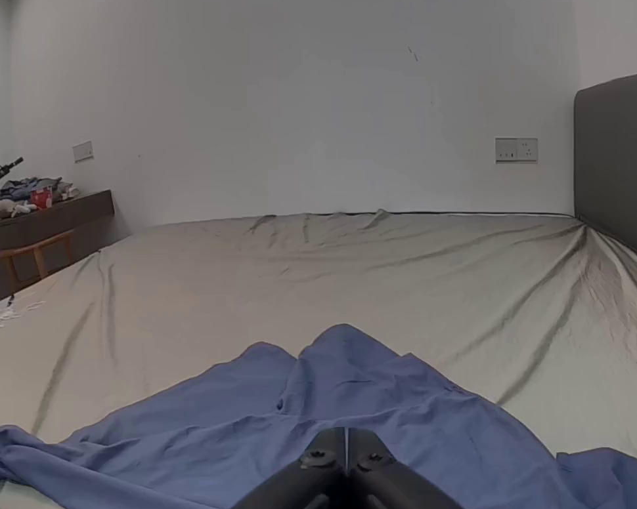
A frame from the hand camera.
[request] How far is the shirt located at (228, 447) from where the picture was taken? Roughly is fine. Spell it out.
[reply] fourteen inches
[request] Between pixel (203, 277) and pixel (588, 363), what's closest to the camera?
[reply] pixel (588, 363)
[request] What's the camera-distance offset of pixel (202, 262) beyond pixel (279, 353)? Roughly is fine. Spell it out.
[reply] twenty-one inches
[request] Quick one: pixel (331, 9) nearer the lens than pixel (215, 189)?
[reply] yep
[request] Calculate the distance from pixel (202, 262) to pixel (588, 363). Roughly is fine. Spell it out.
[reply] thirty-nine inches
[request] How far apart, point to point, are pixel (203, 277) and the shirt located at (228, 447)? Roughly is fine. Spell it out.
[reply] twenty-five inches
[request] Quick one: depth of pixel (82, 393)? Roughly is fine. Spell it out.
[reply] nineteen inches
